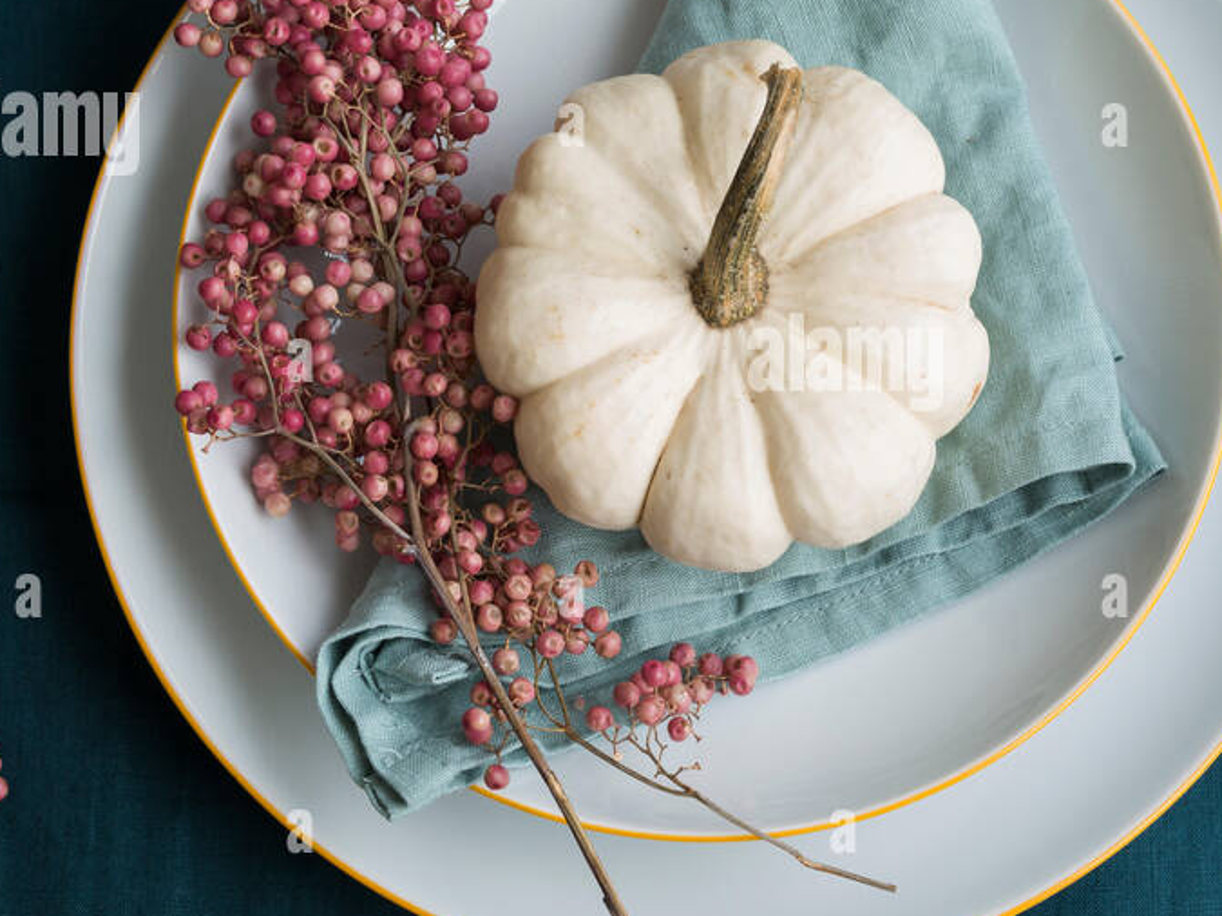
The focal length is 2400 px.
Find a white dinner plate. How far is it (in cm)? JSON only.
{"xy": [938, 831], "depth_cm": 50.4}
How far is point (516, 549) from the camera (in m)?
0.49
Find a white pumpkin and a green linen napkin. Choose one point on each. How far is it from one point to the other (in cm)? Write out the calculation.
White pumpkin: pixel (734, 308), depth ≈ 45.8 cm
Green linen napkin: pixel (994, 163), depth ≈ 49.5 cm
Gap in the image plane ≈ 6.1 cm
Depth gap = 49.5 − 45.8 = 3.7 cm
Total distance = √(gap in the image plane² + depth gap²) = √(6.1² + 3.7²) = 7.1 cm
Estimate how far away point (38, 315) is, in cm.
54.6
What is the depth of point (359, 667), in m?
0.48
